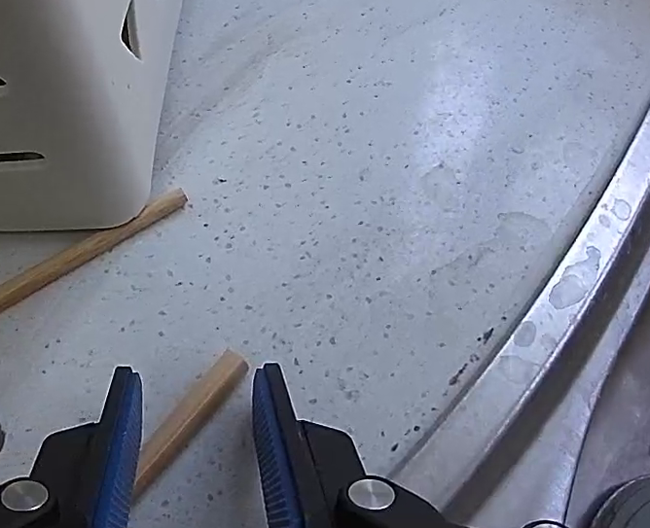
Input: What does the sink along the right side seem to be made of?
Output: It seems to be made of metal, probably stainless steel.
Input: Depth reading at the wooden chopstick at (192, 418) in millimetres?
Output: 128 mm
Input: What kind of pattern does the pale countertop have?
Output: Small dark speckles
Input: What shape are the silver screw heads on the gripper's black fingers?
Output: Round
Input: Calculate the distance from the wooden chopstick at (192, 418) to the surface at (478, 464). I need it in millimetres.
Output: 64 mm
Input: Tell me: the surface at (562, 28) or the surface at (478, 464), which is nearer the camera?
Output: the surface at (478, 464)
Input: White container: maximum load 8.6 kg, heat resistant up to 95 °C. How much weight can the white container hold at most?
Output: The white container can hold at most 8.6 kg.
